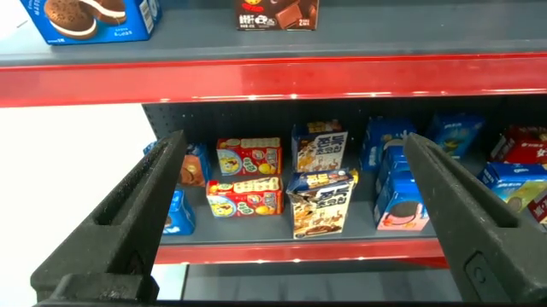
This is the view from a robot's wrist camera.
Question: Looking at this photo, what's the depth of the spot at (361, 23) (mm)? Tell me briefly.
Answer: From where the picture was taken, the spot at (361, 23) is about 310 millimeters away.

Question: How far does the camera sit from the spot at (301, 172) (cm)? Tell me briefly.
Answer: The depth of the spot at (301, 172) is 49.2 centimeters.

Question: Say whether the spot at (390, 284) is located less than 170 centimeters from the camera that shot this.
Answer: yes

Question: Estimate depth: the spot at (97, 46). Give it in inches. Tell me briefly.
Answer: The depth of the spot at (97, 46) is 11.6 inches.

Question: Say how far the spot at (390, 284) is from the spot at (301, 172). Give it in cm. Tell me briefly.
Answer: The estimated distance from the spot at (301, 172) to the spot at (390, 284) is 66.0 centimeters.

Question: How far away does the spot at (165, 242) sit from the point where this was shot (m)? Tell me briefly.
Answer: The spot at (165, 242) lies at roughly 0.598 meters from the camera.

